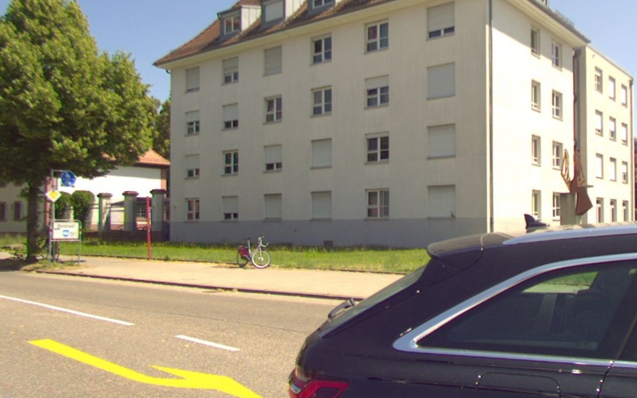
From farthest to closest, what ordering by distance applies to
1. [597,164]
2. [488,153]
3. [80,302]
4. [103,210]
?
[103,210] > [597,164] > [488,153] > [80,302]

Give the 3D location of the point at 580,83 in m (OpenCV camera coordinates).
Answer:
(15.93, -6.87, 34.80)

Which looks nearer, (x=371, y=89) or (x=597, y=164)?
(x=371, y=89)

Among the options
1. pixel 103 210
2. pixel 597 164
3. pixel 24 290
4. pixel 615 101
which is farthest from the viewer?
pixel 103 210

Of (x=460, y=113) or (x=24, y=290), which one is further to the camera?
(x=460, y=113)

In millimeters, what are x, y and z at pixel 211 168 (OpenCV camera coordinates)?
(-6400, -1810, 38346)

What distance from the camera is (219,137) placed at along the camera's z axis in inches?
1494

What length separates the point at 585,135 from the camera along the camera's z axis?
1358 inches

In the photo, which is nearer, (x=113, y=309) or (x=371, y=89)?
(x=113, y=309)

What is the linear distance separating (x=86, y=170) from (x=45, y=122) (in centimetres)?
230

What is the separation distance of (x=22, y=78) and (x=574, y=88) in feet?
87.6

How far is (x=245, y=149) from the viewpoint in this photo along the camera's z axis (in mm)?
36130

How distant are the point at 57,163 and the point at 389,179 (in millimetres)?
13776

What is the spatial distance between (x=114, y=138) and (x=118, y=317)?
16.0m

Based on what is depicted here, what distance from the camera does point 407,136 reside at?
1103 inches

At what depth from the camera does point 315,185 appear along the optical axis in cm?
3215

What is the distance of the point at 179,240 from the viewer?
1591 inches

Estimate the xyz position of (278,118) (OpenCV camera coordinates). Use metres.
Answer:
(-2.13, -4.42, 34.57)

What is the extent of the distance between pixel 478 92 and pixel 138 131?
46.1 ft

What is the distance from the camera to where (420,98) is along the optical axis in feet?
90.5

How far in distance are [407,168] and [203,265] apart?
10.4 metres

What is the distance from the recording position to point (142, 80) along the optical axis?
26.8m

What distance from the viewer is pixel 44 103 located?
886 inches
